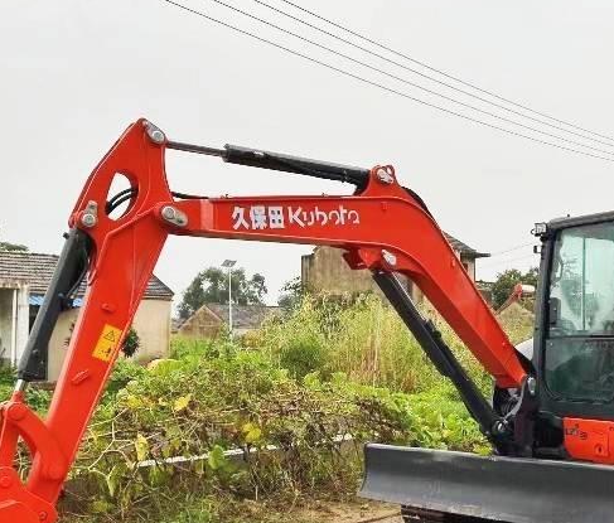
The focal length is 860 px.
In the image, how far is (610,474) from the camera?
15.6 ft

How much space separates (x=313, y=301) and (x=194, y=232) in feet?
36.8

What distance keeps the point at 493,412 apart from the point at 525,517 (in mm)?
980

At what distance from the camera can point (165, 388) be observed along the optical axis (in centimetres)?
753

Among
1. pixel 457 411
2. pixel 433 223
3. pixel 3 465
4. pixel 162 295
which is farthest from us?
pixel 162 295

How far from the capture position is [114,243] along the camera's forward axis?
4.19 meters

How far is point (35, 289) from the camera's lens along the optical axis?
24478mm

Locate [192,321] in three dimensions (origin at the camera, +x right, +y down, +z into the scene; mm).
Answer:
(-7102, 3761, 53674)

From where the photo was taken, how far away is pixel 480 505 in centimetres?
542

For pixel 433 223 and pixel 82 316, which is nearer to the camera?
pixel 82 316

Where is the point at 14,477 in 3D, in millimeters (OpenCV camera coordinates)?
(-1261, 930, 3732)

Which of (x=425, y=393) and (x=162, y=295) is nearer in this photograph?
(x=425, y=393)

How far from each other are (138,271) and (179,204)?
41cm

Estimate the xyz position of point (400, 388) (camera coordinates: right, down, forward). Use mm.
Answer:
(1398, 1908, 12857)

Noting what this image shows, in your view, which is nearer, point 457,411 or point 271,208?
point 271,208

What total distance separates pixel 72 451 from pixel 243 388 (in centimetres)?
386

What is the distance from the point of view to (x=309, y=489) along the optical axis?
784 centimetres

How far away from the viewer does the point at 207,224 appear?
4.47 metres

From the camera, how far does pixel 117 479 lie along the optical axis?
6.47 meters

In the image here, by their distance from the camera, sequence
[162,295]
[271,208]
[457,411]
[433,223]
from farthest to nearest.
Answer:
[162,295], [457,411], [433,223], [271,208]

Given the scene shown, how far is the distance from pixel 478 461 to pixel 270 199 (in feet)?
7.24

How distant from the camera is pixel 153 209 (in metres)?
4.31

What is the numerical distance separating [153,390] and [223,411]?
0.65m
